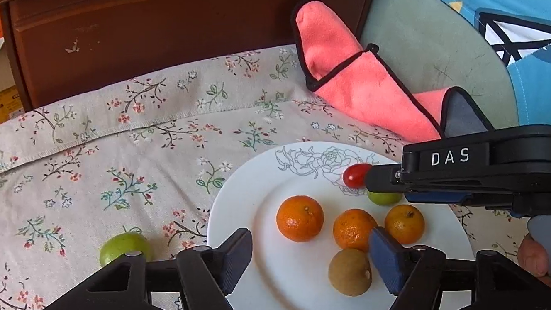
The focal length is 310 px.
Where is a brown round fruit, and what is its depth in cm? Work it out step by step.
Location: (350, 272)
Endpoints: (327, 272), (371, 272)
Span in the image = 371 − 327 = 44 px
Real span ≈ 2.8 cm
Depth = focal length × real span ÷ span in the image = 310 × 2.8 ÷ 44 = 19.7 cm
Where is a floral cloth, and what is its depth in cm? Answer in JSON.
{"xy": [104, 130], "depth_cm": 25.1}
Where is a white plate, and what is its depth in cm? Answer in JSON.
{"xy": [237, 204], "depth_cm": 22.2}
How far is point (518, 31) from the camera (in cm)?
26.5
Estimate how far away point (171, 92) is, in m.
0.282
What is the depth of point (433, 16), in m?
0.353
